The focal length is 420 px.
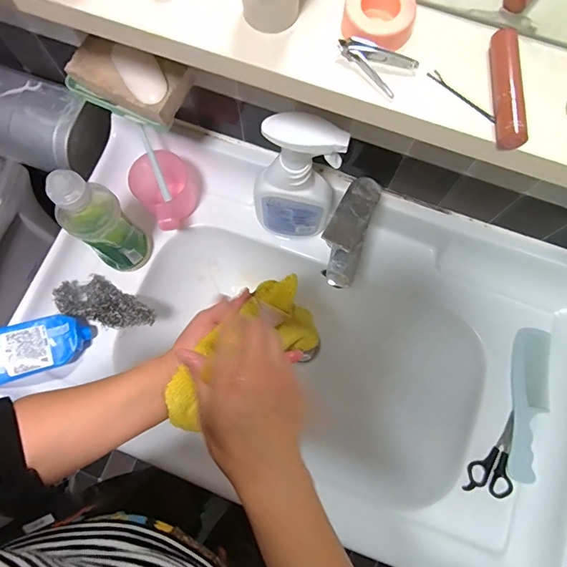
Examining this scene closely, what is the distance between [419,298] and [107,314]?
49.7cm

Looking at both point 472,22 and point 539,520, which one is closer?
point 472,22

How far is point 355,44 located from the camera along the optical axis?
0.307 metres

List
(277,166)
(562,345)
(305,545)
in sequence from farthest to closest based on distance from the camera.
(562,345)
(277,166)
(305,545)

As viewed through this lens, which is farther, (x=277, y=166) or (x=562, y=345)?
(x=562, y=345)

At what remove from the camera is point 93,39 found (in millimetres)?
482

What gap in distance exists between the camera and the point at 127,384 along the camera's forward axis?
40.8 cm

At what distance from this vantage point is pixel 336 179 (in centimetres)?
63.1

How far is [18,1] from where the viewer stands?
1.123ft

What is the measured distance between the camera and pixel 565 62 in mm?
309

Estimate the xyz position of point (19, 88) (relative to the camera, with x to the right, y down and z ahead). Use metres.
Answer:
(-0.425, -0.314, 0.675)

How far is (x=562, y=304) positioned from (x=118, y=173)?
0.727 meters

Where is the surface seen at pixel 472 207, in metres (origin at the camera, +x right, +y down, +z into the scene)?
(0.267, -0.106, 0.590)

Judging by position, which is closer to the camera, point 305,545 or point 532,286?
point 305,545

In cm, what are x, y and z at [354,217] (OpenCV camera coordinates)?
(8.7, -8.1, 51.6)

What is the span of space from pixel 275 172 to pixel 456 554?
557 mm

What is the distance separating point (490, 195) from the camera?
0.549 m

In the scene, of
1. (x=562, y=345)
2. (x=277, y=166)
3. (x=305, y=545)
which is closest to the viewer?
(x=305, y=545)

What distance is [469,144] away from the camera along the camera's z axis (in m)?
0.306

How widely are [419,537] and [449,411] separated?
0.181 meters

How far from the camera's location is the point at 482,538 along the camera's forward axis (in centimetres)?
56.6

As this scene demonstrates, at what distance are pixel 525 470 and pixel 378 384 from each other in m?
0.234

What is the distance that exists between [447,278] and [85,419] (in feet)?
1.794
